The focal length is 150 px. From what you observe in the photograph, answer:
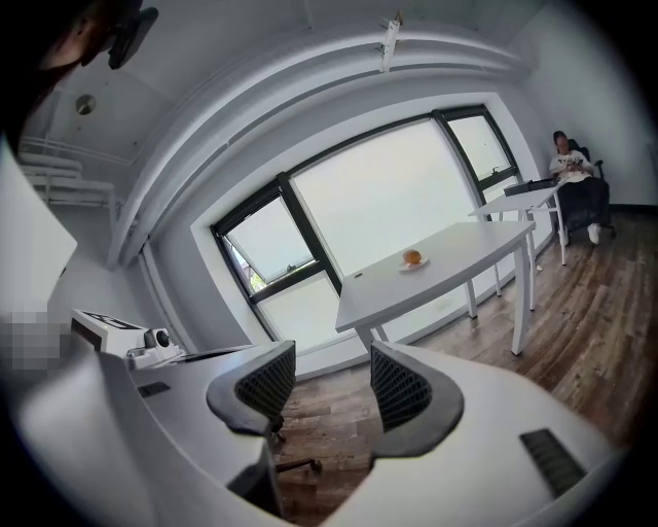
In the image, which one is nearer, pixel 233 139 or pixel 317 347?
pixel 233 139

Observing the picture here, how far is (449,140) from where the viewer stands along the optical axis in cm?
105.5

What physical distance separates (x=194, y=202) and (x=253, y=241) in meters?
0.673

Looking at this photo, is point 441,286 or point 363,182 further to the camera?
point 363,182

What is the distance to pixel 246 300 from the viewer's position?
4.699ft

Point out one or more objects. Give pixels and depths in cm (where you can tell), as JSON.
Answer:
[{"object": "white table", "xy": [452, 264]}, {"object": "windows", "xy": [380, 196]}, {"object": "shallow white plate", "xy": [414, 266], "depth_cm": 66.6}]

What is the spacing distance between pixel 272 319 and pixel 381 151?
6.364ft

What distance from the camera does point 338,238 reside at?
1.340m

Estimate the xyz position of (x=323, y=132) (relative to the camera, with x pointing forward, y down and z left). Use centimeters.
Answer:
(97.1, -96.7, 5.4)

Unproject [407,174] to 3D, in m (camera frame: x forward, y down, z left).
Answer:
(1.202, -0.773, -0.689)

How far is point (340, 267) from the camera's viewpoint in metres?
1.382

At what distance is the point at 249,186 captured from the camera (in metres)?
1.179

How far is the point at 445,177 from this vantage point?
3.834ft

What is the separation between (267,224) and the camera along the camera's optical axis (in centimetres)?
136.7

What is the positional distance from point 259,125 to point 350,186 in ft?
2.861

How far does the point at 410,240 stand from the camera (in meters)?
1.302

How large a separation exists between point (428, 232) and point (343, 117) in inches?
46.92
